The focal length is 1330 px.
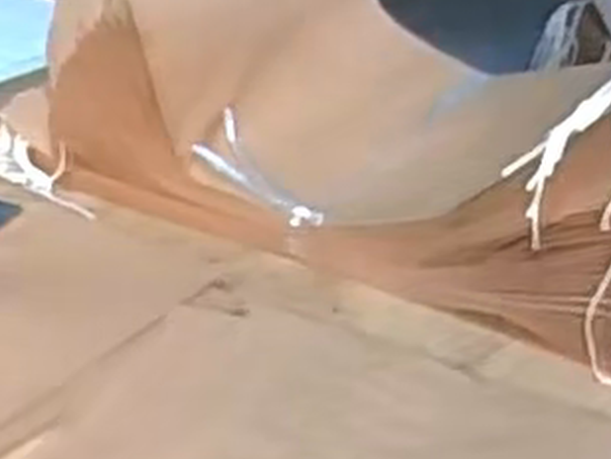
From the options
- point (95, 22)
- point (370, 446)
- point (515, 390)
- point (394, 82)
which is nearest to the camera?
point (370, 446)

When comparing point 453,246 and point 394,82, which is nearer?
point 453,246

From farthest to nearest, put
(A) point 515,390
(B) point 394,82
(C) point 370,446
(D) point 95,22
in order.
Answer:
(B) point 394,82
(D) point 95,22
(A) point 515,390
(C) point 370,446

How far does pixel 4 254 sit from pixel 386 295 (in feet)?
0.971

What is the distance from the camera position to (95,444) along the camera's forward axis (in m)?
0.773

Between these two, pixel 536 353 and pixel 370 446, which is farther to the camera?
pixel 536 353

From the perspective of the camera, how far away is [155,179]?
43.46 inches

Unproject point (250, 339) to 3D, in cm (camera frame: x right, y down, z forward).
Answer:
(-3.7, 7.3, 88.3)

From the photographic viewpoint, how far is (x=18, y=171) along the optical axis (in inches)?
45.65

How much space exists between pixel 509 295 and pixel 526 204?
0.069 meters

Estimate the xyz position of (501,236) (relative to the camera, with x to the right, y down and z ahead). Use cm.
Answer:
(14.0, 0.5, 95.0)

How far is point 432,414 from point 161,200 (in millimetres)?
382

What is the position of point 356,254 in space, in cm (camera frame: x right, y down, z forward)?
(3.9, 1.9, 102.1)

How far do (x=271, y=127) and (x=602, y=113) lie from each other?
0.374m

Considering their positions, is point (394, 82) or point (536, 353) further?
point (394, 82)

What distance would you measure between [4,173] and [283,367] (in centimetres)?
41.4

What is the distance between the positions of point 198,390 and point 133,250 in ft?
0.777

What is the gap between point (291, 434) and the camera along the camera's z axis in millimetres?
780

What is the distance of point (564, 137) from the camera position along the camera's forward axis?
912 mm

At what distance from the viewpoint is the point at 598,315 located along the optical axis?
920mm

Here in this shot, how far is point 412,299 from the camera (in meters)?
1.014

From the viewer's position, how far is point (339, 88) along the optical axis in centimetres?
126.2

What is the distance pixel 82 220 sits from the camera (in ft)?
3.540
